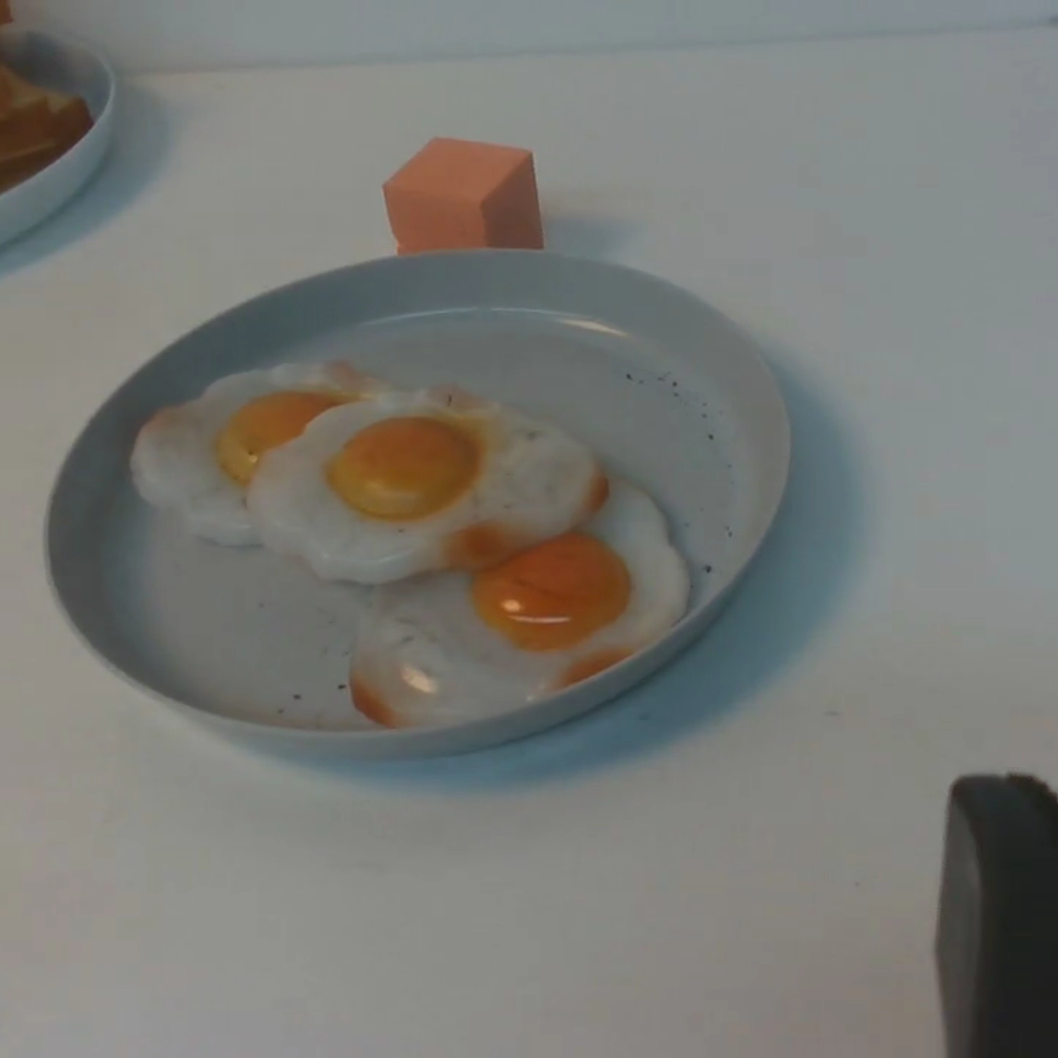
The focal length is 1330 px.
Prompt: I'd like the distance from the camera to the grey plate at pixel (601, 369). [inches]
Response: approximately 15 in

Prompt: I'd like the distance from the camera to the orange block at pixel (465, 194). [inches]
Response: approximately 16 in

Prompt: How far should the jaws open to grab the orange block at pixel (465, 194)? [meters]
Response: approximately 0.05 m

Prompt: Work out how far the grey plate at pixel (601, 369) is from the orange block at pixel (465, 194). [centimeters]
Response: approximately 7 cm

